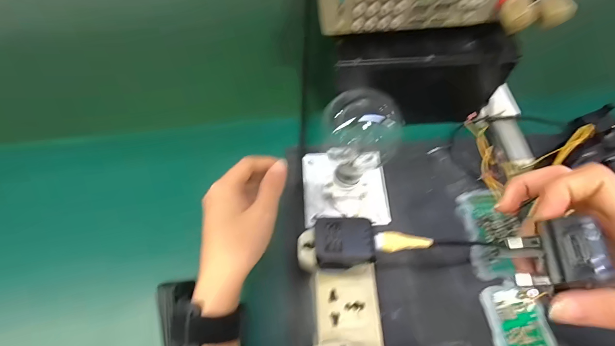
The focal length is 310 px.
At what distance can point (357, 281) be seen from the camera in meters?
0.276

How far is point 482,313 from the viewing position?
0.949 ft

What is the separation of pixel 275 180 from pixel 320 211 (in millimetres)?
83

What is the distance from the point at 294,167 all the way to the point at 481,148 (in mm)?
212

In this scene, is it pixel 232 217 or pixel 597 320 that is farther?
pixel 232 217

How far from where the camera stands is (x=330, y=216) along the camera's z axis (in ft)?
1.092

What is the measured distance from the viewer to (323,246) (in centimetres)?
23.6

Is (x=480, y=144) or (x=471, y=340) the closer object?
(x=471, y=340)

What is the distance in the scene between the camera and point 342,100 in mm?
251

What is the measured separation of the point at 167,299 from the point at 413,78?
397 mm

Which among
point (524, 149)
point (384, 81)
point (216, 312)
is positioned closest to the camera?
point (216, 312)

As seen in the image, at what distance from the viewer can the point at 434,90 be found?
0.427m

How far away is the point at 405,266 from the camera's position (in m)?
0.308

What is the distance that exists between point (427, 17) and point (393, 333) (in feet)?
0.950

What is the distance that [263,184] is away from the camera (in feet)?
0.875

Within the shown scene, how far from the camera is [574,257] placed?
6.21 inches

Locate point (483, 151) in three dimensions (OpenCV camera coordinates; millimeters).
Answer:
(193, -23, 347)

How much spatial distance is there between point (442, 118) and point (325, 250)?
29.1cm

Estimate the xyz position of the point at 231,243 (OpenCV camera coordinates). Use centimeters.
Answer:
(-5.7, 5.3, 22.9)

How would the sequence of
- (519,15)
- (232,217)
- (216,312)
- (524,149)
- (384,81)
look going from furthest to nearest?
(384,81), (524,149), (519,15), (232,217), (216,312)

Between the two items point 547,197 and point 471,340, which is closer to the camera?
point 547,197

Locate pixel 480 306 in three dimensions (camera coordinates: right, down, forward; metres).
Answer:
(0.162, 0.126, 0.291)

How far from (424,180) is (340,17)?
19.7 centimetres
